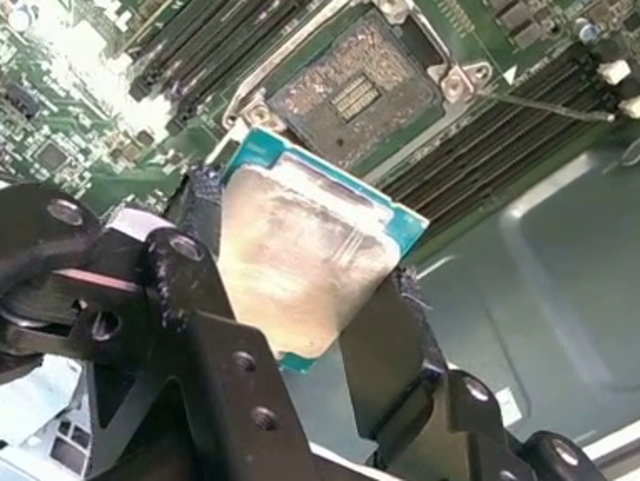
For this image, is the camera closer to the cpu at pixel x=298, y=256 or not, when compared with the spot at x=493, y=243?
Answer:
Yes
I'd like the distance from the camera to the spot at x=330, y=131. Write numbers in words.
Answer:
Thirty centimetres
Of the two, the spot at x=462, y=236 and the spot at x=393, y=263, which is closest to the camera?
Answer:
The spot at x=393, y=263
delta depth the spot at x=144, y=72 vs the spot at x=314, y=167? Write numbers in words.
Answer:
Fourteen centimetres
